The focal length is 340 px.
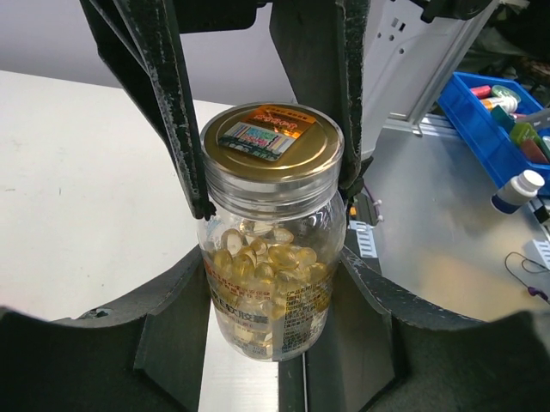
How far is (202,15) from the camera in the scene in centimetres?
12.7

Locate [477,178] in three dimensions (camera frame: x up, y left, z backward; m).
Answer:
(0.072, -0.436, -0.728)

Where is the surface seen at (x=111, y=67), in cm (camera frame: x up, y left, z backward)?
(5.0, 5.8, -11.6)

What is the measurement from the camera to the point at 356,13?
89mm

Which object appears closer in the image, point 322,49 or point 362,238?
point 322,49

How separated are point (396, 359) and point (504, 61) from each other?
2.346 meters

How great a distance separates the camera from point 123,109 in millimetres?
649

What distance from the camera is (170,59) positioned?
7.8 cm

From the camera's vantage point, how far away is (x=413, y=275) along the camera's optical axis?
54.5cm

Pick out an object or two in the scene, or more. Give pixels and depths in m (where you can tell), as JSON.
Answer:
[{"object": "blue bin", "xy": [494, 112], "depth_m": 0.716}, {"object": "gold cap", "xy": [272, 138], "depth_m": 0.090}, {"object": "small clear bottle", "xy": [271, 267]}]

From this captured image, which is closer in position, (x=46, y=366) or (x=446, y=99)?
(x=46, y=366)

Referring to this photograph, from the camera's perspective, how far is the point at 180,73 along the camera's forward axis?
0.080 metres

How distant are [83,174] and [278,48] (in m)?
0.511

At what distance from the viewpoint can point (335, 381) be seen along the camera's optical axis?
1.392 feet

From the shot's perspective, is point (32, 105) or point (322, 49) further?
point (32, 105)

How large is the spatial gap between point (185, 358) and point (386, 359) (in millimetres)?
57

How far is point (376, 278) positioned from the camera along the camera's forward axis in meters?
0.101

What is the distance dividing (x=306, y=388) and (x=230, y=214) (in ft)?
1.278
